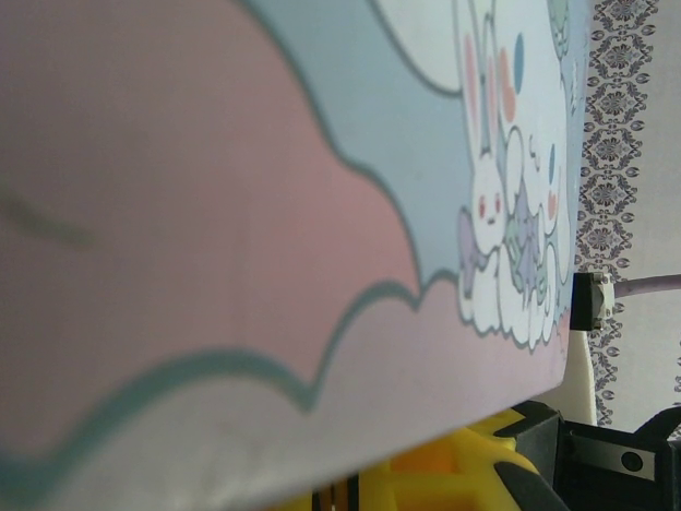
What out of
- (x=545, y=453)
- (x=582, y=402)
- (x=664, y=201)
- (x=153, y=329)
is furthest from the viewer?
(x=664, y=201)

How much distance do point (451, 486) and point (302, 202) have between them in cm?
4.4

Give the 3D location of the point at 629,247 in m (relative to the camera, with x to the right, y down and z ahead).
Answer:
(0.379, -0.011, 0.565)

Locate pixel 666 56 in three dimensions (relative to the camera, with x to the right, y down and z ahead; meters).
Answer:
(0.411, -0.252, 0.545)

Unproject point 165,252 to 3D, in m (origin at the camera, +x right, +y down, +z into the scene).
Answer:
(-0.015, 0.000, 0.036)

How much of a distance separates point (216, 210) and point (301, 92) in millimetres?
16

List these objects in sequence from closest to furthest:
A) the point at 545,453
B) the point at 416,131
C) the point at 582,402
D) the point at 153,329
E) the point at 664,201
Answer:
1. the point at 153,329
2. the point at 416,131
3. the point at 545,453
4. the point at 582,402
5. the point at 664,201

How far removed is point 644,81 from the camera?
554mm

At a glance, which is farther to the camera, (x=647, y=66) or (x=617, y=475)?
(x=647, y=66)

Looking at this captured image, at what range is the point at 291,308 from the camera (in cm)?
4.5

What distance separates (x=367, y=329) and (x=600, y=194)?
0.63 metres

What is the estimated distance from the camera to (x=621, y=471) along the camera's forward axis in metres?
0.14

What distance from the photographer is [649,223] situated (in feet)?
1.82

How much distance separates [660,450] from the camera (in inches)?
5.49

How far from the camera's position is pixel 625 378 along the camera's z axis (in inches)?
22.40

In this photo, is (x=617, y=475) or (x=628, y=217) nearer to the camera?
(x=617, y=475)

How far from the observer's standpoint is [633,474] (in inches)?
5.54

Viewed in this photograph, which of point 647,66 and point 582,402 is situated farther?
point 647,66

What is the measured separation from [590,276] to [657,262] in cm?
49.2

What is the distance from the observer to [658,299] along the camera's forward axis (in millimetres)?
553

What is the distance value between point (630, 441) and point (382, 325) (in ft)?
0.45

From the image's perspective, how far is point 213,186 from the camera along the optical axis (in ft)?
0.13
